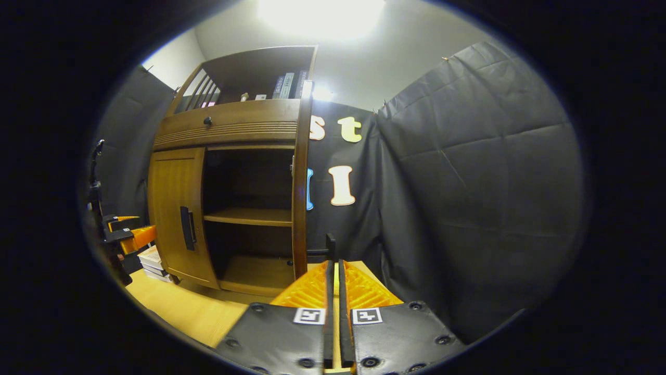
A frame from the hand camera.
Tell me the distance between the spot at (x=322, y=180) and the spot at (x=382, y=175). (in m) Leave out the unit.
0.427
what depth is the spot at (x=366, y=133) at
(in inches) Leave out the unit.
50.4
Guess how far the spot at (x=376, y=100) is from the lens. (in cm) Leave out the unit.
134.9
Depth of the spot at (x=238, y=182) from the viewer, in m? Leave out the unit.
0.656
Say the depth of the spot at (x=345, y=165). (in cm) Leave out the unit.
118.8
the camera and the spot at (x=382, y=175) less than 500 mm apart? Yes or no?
No.
